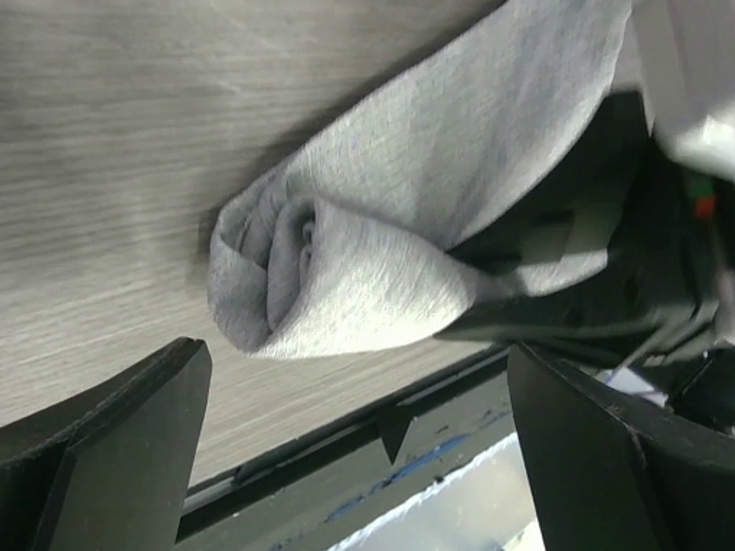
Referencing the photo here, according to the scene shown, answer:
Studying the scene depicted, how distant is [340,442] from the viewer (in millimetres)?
335

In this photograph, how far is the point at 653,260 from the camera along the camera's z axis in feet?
0.514

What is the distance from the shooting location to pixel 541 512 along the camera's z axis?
4.74 inches

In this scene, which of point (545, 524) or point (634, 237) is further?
point (634, 237)

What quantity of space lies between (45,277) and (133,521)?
84mm

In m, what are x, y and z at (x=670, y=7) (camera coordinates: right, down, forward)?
(0.064, -0.056, 0.118)

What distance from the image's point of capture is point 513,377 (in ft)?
0.460

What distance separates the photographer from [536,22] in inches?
8.63

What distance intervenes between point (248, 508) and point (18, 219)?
208 mm

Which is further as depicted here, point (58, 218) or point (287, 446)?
point (287, 446)

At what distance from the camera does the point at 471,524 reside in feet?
2.051

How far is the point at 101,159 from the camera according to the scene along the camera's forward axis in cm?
14.5

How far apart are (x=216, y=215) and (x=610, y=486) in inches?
5.31

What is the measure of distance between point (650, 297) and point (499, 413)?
0.330 metres

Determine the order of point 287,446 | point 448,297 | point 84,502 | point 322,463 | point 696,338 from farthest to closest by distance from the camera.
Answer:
point 322,463 → point 287,446 → point 448,297 → point 696,338 → point 84,502

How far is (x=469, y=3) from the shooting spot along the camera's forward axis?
0.193 meters

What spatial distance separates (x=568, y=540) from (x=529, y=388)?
0.034m

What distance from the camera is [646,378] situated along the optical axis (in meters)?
0.546

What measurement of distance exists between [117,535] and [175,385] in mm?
33

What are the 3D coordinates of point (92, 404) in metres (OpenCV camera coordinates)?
(-0.047, 0.022, 0.096)

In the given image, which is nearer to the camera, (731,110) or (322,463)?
(731,110)

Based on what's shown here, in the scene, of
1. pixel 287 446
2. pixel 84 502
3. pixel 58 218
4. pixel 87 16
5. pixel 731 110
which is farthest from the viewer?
pixel 287 446

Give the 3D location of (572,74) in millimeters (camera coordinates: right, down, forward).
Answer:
(93, -91, 254)
